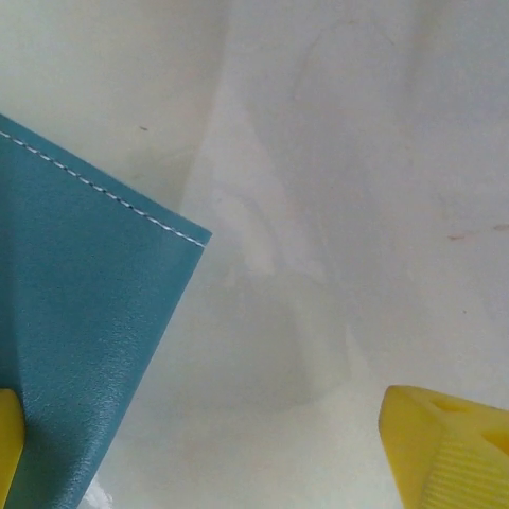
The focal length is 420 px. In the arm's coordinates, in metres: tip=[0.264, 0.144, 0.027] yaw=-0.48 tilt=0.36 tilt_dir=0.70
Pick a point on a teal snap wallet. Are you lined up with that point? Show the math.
Teal snap wallet: pixel (14, 266)
Going straight down, the gripper lands at: (192, 384)
Offset right in the picture ≈ -0.039 m
Offset up in the picture ≈ 0.033 m
Picture right, in the arm's axes = (cos(yaw), sin(yaw)) = (cos(-0.48), sin(-0.48)) = (0.887, -0.462)
Picture up, in the arm's axes = (-sin(yaw), cos(yaw)) = (0.462, 0.887)
Move = offset right × picture right + offset up × picture up = -0.039 × (0.887, -0.462) + 0.033 × (0.462, 0.887) = (-0.019, 0.047) m
Target = tip + move = (0.264, 0.144) + (-0.019, 0.047) = (0.245, 0.191) m
Distance to move = √((-0.019)² + 0.047²) = 0.051 m
Lined up (within 0.02 m)? 0.051 ≥ 0.02, so no
